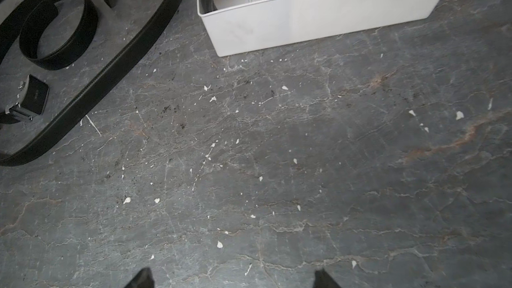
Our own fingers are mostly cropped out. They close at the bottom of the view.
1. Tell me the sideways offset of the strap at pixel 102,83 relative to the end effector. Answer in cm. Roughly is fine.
24 cm to the left
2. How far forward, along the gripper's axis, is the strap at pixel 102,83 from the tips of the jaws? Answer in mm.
335 mm
